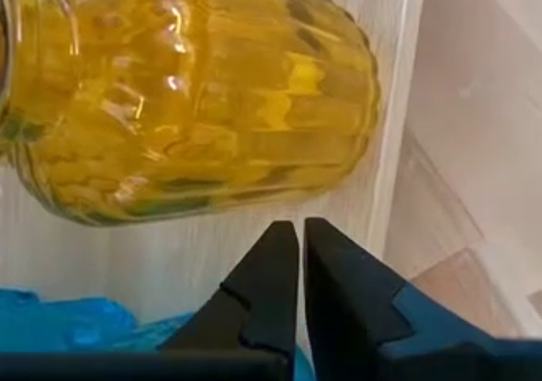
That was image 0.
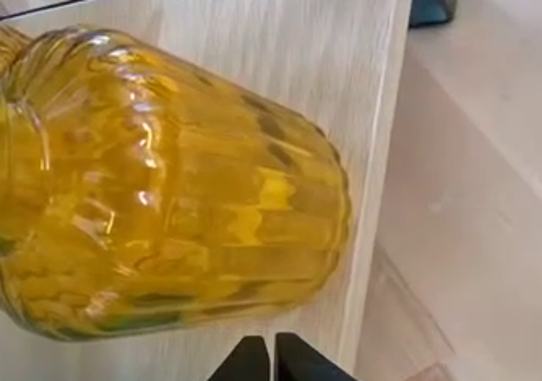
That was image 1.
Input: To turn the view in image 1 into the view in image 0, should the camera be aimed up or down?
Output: Down
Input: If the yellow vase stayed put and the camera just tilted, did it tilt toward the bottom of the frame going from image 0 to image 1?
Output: No
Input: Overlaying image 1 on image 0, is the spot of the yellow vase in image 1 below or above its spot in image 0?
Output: Below
